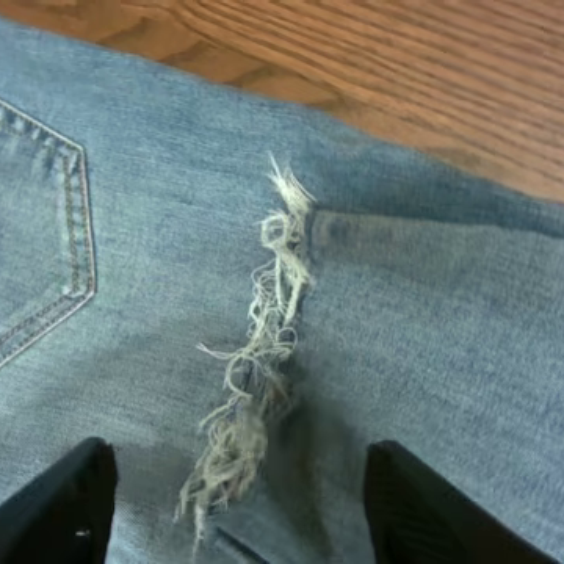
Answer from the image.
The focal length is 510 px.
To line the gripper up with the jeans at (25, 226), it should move 86 mm to the left and 6 mm up.
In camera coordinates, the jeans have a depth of 204 mm.
